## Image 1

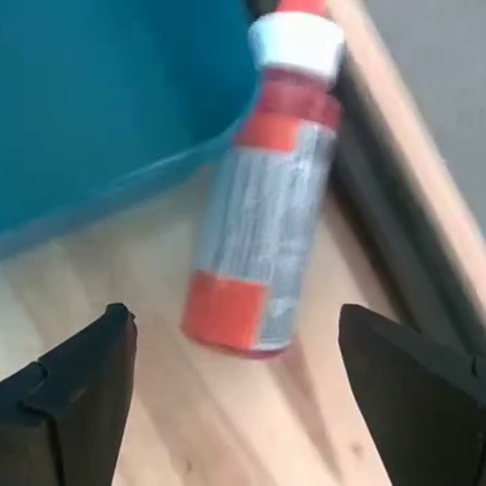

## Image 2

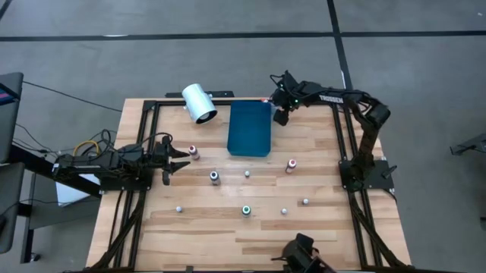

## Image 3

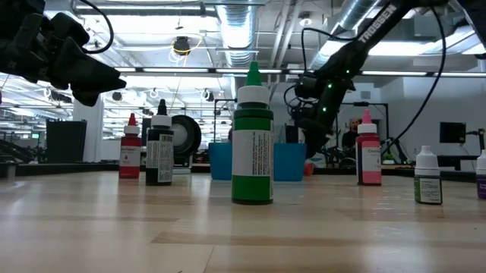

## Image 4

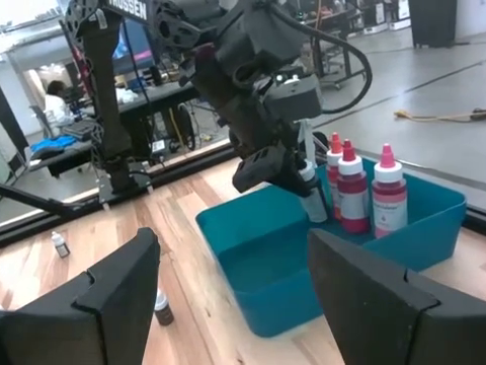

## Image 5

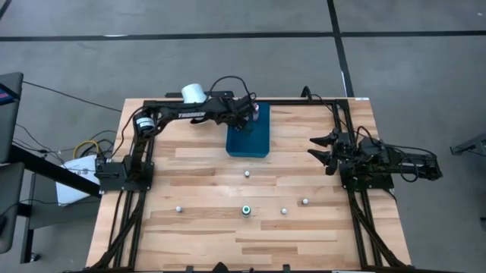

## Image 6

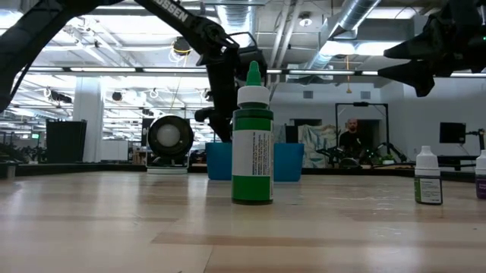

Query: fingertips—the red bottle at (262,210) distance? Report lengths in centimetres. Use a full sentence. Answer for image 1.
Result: The separation between the fingertips and the red bottle at (262,210) measures 3.4 centimeters.
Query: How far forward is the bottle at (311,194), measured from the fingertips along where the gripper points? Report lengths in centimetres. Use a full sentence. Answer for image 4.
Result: Only counting the approach direction, the bottle at (311,194) is forward of the fingertip plane by 29.8 centimeters.
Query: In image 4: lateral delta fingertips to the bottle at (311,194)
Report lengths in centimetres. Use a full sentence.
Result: The arm's lateral step to align the jaws with the bottle at (311,194) is 13.1 centimeters right.
